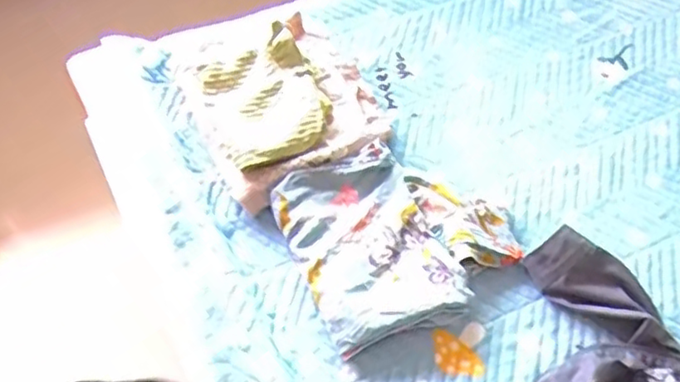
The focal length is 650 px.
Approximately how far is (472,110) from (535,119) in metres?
0.10

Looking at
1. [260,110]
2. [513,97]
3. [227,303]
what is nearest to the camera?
[227,303]

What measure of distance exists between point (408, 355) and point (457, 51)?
54.1 cm

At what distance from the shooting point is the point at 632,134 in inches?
39.67

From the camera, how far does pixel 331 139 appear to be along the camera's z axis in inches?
36.71

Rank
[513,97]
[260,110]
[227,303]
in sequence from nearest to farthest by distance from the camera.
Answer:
[227,303] → [260,110] → [513,97]

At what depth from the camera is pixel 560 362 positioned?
0.81 m

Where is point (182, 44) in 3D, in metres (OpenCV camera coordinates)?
(-0.236, -0.220, 0.998)

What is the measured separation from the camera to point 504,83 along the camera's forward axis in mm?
1071

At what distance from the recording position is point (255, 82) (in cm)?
95.0

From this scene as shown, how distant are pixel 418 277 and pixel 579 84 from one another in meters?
0.48

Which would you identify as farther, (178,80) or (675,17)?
(675,17)

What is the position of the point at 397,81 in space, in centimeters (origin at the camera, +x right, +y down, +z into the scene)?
(9.4, -17.8, 106.4)

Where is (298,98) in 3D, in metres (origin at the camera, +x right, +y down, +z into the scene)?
(-0.059, -0.132, 0.940)

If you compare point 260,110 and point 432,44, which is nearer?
point 260,110

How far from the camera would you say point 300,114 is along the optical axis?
0.94m

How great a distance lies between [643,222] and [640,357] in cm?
22.0

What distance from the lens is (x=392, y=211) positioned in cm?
89.3

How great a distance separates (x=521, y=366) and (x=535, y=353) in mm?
27

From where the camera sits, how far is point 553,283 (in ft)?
2.77

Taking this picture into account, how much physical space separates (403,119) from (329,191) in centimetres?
19.4

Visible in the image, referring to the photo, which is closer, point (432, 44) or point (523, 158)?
point (523, 158)

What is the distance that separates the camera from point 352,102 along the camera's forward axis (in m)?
0.99
